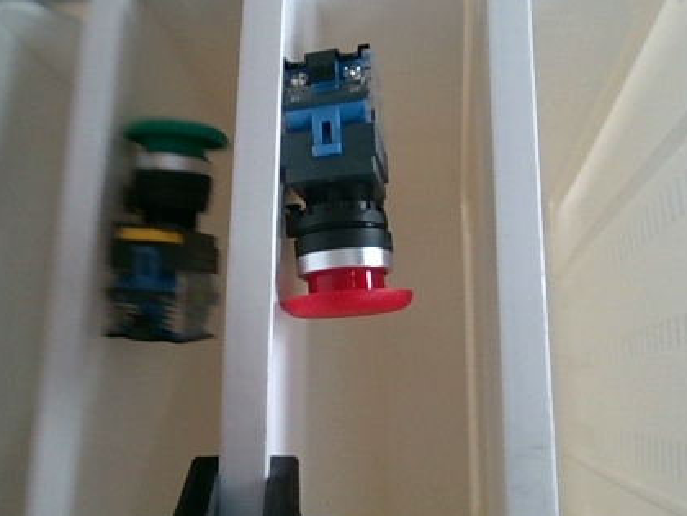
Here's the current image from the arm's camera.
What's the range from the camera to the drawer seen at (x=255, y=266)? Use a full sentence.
The range from the camera to the drawer seen at (x=255, y=266) is 6.3 inches.

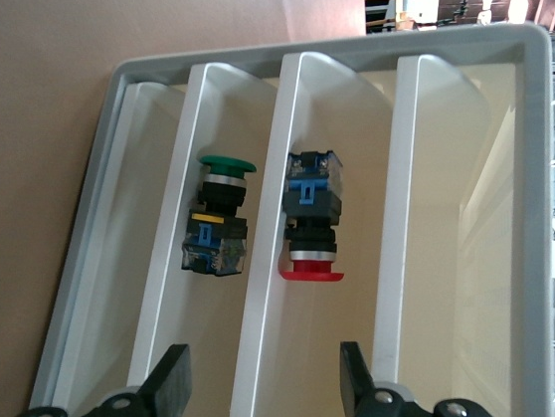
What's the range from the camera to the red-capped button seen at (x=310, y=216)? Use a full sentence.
The range from the camera to the red-capped button seen at (x=310, y=216) is 8.7 inches.

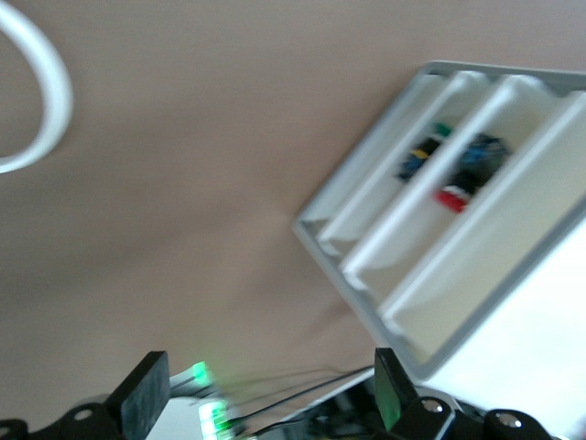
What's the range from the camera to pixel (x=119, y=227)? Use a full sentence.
The range from the camera to pixel (x=119, y=227) is 16.8 inches.

